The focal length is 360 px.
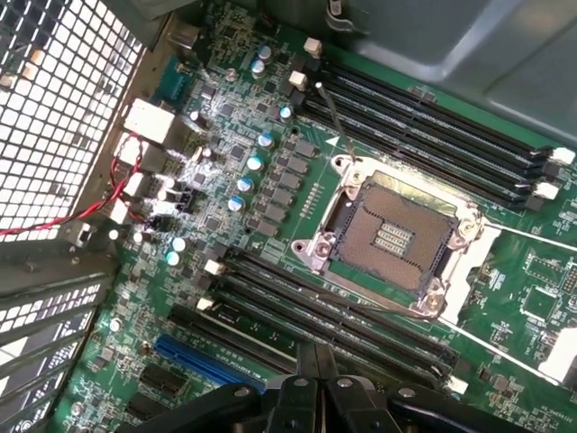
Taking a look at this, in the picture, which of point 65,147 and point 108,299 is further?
point 108,299

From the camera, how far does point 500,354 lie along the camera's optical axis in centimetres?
20.3

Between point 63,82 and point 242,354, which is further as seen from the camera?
point 242,354

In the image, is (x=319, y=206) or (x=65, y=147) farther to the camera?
(x=319, y=206)

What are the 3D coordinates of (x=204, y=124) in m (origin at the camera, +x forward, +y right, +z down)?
(0.217, -0.051, -0.059)

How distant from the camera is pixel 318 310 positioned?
208 millimetres

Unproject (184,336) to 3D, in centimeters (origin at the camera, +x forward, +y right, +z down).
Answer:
(21.9, -6.4, 7.2)

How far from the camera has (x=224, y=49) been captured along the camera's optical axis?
0.22m

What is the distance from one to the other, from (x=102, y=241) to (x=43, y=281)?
56 millimetres

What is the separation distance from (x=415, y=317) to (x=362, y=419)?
13.5 centimetres

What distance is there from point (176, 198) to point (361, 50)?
143 mm

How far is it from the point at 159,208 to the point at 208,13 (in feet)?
0.41

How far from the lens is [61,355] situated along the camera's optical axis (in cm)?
20.8

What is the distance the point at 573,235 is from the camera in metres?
0.20

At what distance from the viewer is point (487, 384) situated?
20.5 centimetres

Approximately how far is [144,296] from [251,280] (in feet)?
0.23

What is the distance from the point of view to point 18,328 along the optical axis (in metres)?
0.15

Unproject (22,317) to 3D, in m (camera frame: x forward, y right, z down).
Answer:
(0.154, -0.117, 0.042)

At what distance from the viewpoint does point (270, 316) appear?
0.21 meters

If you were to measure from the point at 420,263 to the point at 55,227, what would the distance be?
0.658 feet

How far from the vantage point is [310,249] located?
20.9 cm
